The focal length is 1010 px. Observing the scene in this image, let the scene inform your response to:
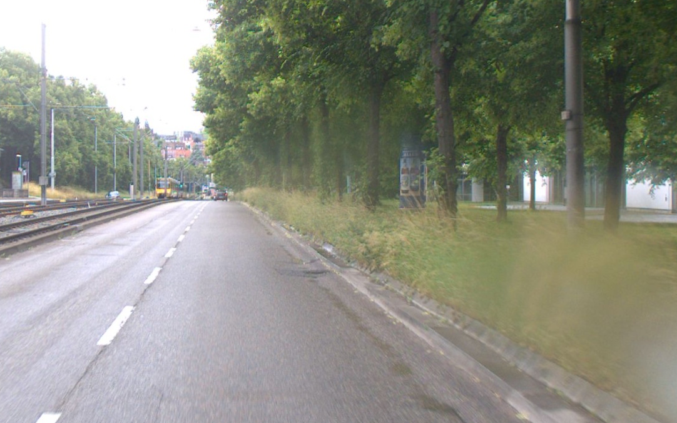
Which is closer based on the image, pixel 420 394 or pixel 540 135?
pixel 420 394

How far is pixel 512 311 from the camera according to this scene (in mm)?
9136

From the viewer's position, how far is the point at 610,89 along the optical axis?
27353mm

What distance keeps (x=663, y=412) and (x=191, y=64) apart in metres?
41.0

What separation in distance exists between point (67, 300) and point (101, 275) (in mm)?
3627

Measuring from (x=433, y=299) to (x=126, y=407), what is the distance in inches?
221

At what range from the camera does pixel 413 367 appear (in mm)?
9148

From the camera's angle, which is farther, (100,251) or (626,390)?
(100,251)

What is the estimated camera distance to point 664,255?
7.31 meters

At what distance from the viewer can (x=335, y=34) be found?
2896 centimetres

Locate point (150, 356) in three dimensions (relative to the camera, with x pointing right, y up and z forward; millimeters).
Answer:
(-1718, -1265, 9164)

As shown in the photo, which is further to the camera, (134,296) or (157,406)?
(134,296)

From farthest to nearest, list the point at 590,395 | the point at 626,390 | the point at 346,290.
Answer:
1. the point at 346,290
2. the point at 590,395
3. the point at 626,390

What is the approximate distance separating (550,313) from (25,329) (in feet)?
18.4

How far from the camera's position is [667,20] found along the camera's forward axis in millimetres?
16608

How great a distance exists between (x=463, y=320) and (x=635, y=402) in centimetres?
390

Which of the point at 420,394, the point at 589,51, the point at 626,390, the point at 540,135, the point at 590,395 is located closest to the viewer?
the point at 626,390

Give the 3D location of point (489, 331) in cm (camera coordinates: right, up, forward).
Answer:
(138, -105, 953)

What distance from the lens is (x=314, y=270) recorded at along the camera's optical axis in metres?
19.5

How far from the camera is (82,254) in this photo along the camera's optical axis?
2125cm

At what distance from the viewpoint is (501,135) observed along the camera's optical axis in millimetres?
37985

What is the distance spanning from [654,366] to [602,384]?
805 mm

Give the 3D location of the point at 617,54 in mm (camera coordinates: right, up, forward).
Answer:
(6354, 3432, 23661)
